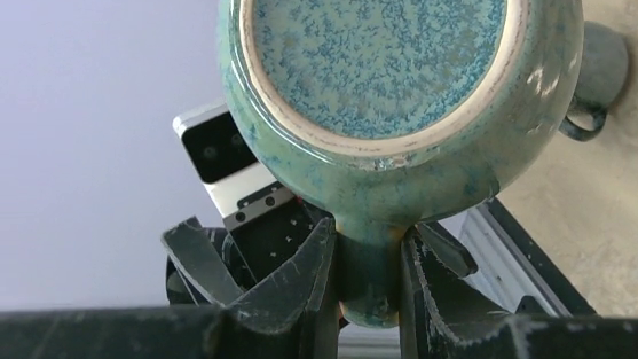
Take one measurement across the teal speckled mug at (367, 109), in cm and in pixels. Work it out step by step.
Actual size: about 8.6 cm
Edges: (230, 109), (566, 109)
Size in pixels = 566 - 230 = 336 px
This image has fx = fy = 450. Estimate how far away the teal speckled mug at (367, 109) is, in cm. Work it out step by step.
Distance = focal length * actual size / size in pixels = 450 * 8.6 / 336 = 11.5 cm
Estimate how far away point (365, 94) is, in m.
0.109
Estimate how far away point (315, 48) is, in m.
0.111
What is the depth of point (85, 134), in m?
0.549
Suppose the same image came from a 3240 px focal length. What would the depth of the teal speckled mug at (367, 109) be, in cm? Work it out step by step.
Distance = focal length * actual size / size in pixels = 3240 * 8.6 / 336 = 82.9 cm
